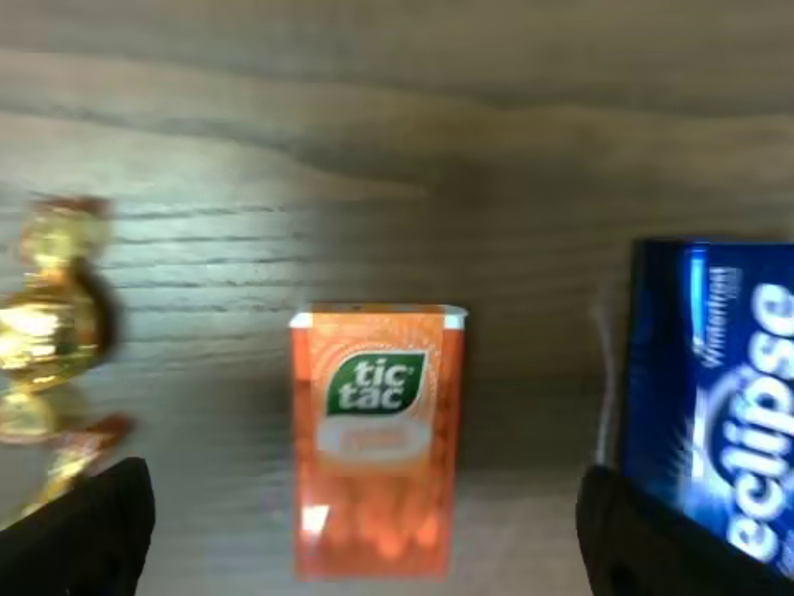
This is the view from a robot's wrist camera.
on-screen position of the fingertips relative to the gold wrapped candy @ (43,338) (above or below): Below.
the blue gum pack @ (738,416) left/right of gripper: Right.
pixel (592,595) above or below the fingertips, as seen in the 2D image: Below.
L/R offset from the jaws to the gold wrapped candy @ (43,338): Left 7.3 cm.
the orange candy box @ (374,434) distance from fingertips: 3.1 cm.
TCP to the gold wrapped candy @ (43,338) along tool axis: 3.0 cm.
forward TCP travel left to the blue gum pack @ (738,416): 2.8 cm.
